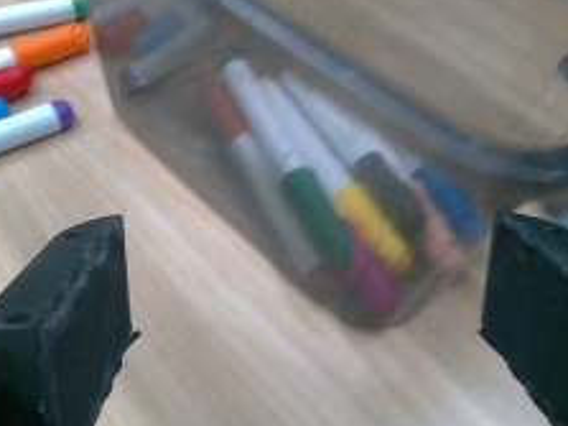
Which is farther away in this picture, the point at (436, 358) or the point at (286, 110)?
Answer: The point at (436, 358)
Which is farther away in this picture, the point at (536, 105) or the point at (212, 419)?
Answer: The point at (536, 105)
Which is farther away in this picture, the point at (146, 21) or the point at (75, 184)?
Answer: The point at (75, 184)
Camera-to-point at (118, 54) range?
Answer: 24.5cm
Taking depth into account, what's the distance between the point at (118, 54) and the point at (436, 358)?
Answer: 19.3cm
